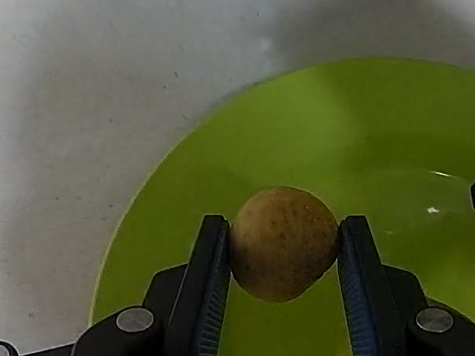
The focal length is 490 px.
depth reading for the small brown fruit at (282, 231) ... 10.8 cm.
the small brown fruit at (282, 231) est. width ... 2.8 cm.
